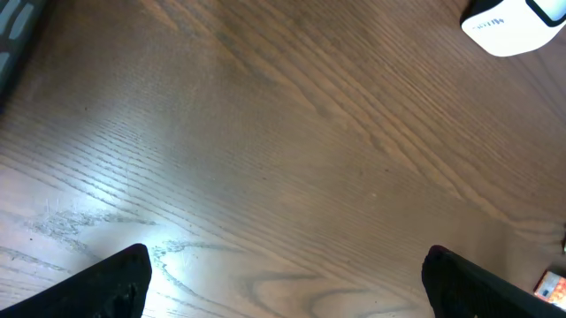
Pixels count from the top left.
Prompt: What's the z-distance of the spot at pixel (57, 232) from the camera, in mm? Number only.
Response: 270

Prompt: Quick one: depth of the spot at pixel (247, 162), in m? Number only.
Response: 0.312

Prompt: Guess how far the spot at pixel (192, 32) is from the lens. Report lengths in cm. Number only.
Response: 26.6

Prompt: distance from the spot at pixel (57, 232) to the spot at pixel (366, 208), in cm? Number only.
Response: 33.9

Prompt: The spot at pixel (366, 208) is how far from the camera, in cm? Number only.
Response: 37.6

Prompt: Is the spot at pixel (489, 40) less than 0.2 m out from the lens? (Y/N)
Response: N

